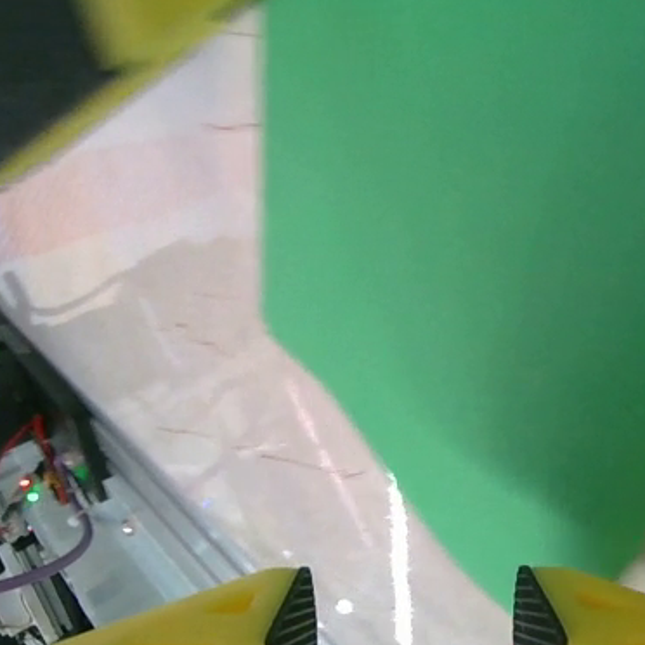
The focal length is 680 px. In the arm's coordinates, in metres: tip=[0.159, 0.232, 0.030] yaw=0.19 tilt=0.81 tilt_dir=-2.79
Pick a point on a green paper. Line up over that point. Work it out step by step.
Green paper: pixel (574, 158)
Where the gripper would land: (540, 494)
Offset right in the image: about -0.001 m
Offset up in the image: about 0.054 m
Image right, in the arm's axes = (cos(yaw), sin(yaw)) = (cos(0.19), sin(0.19)) = (0.982, 0.189)
Image up, in the arm's axes = (-sin(yaw), cos(yaw)) = (-0.189, 0.982)
Move = offset right * image right + offset up * image up = -0.001 * (0.982, 0.189) + 0.054 * (-0.189, 0.982) = (-0.011, 0.053) m
Target = tip + move = (0.159, 0.232) + (-0.011, 0.053) = (0.148, 0.285) m
Length of the move = sqrt((-0.011)^2 + 0.053^2) = 0.054 m
Lined up before the move (within 0.02 m)? 0.054 >= 0.02, so no
